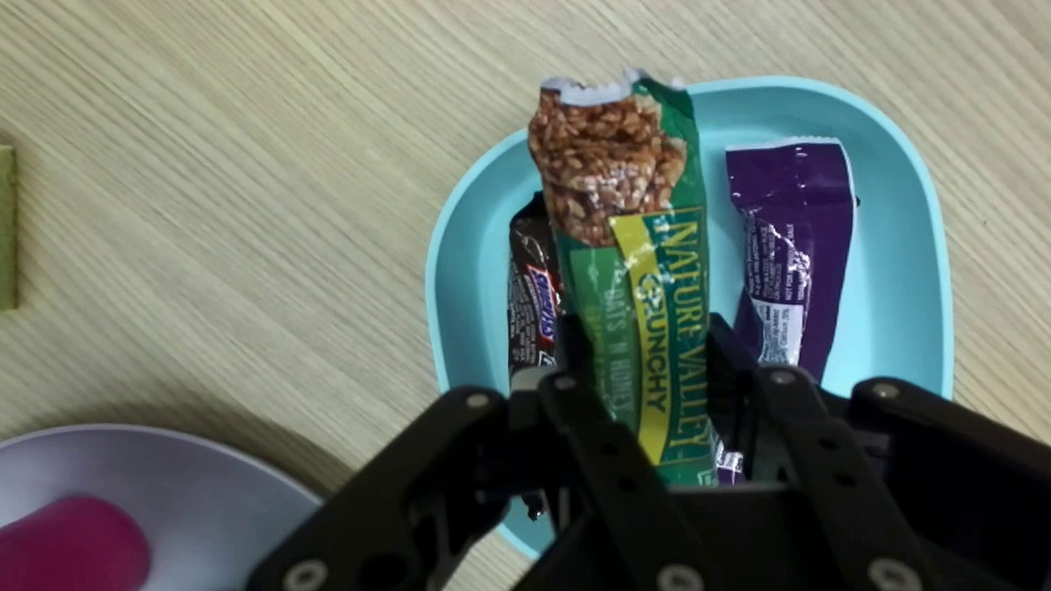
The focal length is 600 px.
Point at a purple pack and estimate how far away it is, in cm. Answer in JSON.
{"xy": [793, 202], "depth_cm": 21.5}
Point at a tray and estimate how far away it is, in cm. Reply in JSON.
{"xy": [753, 109], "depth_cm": 22.0}
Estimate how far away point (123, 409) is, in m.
0.26
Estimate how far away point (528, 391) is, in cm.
13.3
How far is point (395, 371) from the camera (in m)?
0.26
